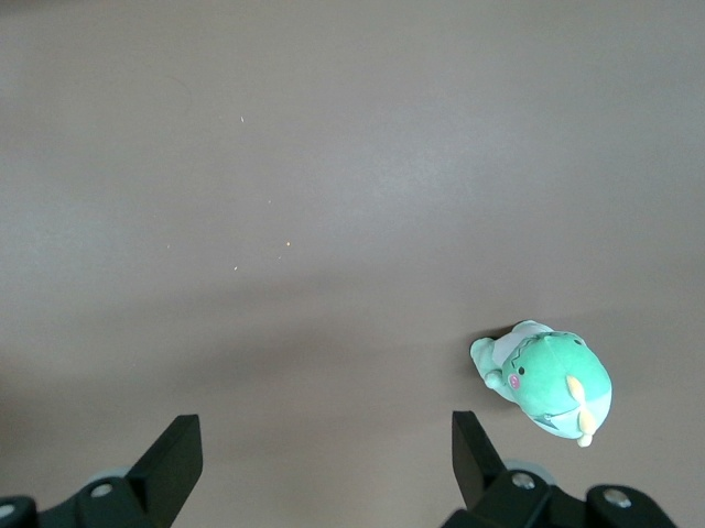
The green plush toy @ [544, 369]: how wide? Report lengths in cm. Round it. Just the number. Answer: 10
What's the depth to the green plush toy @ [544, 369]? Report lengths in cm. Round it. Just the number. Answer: 43
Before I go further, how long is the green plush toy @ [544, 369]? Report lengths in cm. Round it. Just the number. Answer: 15
